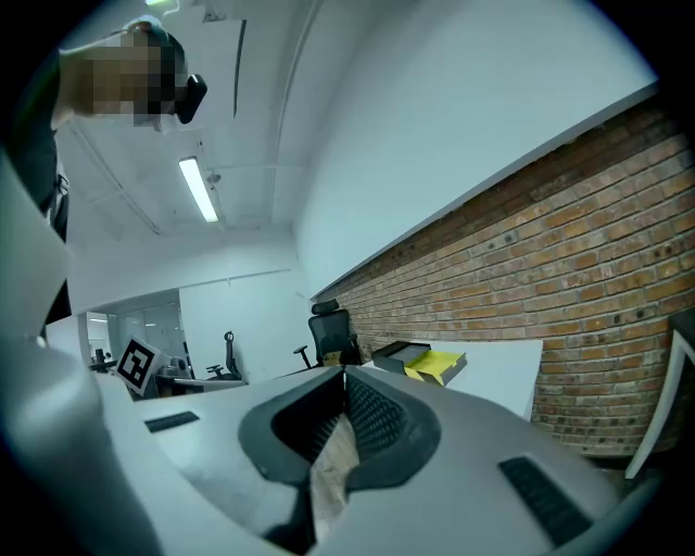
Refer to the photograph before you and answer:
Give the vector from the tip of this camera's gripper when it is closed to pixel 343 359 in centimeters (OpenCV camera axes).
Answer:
(-3.4, 79.9, 159.3)

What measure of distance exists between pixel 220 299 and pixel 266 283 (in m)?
0.892

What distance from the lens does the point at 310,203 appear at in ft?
7.036

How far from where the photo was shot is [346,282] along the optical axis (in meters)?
1.897

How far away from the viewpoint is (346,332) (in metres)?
1.871

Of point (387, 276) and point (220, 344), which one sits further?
point (220, 344)

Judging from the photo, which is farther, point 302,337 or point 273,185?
point 302,337

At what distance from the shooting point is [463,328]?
766mm

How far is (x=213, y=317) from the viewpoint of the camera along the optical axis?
2.396 metres

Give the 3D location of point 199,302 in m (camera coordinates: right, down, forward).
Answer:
(-2.673, 0.360, 2.353)

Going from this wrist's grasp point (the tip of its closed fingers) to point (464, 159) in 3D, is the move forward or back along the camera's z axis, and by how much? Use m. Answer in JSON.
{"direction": "forward", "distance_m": 0.381}

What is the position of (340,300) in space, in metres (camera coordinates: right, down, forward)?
(-0.093, 0.238, 2.162)

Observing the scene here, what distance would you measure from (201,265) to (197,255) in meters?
0.239

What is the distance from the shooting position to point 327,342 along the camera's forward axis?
1.865 metres

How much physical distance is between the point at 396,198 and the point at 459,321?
0.779 meters

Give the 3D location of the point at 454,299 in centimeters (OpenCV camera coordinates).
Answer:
(58.3, 9.1, 79.9)

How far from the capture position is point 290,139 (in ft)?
4.905

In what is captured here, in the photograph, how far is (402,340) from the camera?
47.92 inches

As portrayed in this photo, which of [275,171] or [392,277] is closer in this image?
[392,277]

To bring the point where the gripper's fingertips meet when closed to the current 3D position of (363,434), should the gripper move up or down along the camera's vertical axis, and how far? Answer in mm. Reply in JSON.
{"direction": "down", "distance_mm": 39}

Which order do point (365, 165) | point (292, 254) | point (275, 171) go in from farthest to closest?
point (292, 254), point (275, 171), point (365, 165)

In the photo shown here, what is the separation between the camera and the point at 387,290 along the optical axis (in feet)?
4.250

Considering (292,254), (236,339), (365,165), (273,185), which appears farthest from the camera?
(292,254)

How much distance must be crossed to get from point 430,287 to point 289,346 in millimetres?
2660

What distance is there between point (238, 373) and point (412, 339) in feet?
8.448

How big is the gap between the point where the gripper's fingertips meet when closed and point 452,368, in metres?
0.613

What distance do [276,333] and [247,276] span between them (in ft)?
3.968
